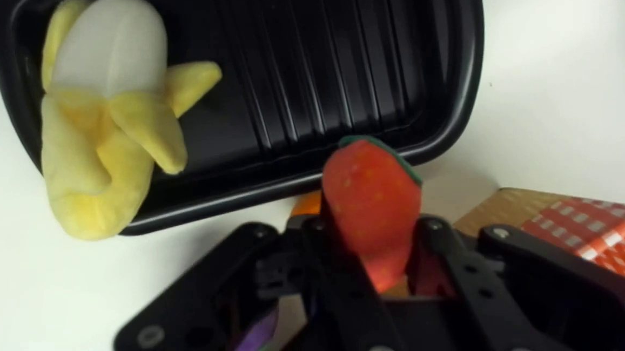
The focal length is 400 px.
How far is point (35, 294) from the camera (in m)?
0.291
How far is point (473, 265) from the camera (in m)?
0.100
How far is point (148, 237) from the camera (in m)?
0.275
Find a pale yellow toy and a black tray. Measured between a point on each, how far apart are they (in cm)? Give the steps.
Pale yellow toy: at (117, 101), depth ≈ 19.5 cm
Black tray: at (342, 41), depth ≈ 22.8 cm
Offset in the image plane ≈ 12.2 cm
Depth offset = 22.8 − 19.5 = 3.3 cm
Straight-line distance = √(offset in the image plane² + depth offset²) = √(12.2² + 3.3²) = 12.6 cm
